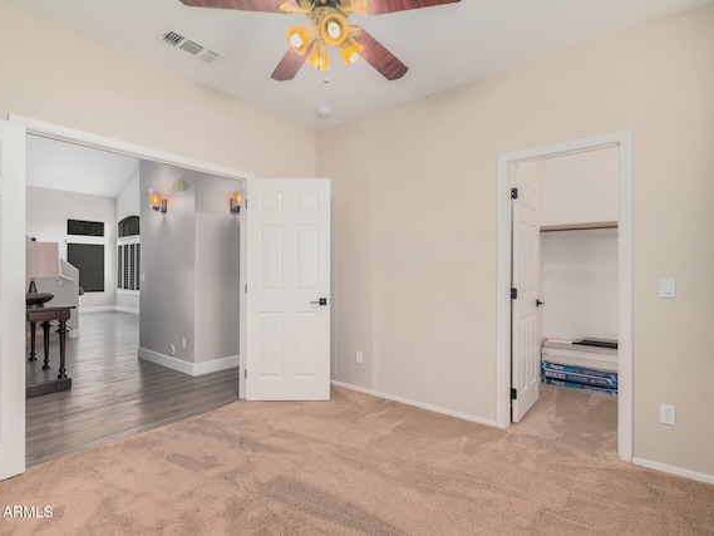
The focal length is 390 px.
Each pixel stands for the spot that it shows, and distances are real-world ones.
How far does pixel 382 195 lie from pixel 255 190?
1.24m

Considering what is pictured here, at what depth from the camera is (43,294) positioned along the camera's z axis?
4.69 metres

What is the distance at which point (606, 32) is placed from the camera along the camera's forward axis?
2.60 metres

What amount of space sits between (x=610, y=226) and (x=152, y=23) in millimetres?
4265

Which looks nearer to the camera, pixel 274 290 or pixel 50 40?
pixel 50 40

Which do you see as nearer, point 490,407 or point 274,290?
point 490,407

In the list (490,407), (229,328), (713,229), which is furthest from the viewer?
(229,328)

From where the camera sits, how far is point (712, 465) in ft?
7.55

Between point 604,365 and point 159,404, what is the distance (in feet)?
14.3

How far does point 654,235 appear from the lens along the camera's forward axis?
2481mm

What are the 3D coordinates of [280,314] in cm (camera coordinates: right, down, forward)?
(-74, 45, 383)

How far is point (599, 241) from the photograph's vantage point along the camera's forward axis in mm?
4403

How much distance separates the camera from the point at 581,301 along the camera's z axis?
14.7 ft

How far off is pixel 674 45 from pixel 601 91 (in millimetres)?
433

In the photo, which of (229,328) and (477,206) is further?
(229,328)

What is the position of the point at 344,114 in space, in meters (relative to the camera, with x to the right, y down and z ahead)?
(-0.13, -1.56, 4.00)

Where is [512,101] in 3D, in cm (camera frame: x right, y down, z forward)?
(124, -132, 308)

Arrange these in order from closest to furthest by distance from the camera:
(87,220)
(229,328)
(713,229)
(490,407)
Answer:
(713,229) → (490,407) → (229,328) → (87,220)

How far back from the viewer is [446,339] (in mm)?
3443

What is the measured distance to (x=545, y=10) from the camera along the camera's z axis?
2.41 meters

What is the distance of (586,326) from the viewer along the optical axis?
446 cm

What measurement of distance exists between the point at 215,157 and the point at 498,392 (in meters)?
3.15

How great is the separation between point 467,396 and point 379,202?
198 cm
